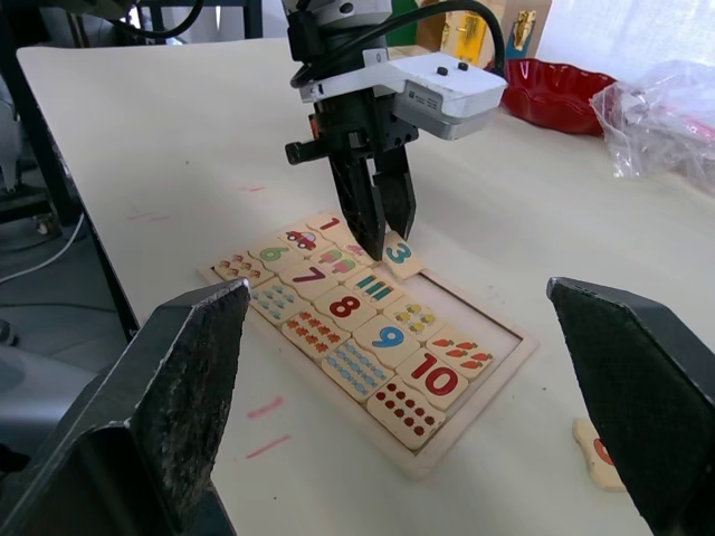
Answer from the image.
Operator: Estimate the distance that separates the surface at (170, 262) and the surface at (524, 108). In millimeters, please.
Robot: approximately 485 mm
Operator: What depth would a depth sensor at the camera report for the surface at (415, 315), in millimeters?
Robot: approximately 294 mm
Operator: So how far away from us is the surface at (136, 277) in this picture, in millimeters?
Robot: approximately 302 mm
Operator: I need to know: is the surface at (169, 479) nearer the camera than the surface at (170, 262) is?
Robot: yes
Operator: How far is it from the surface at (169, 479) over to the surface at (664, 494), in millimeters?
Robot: approximately 74 mm
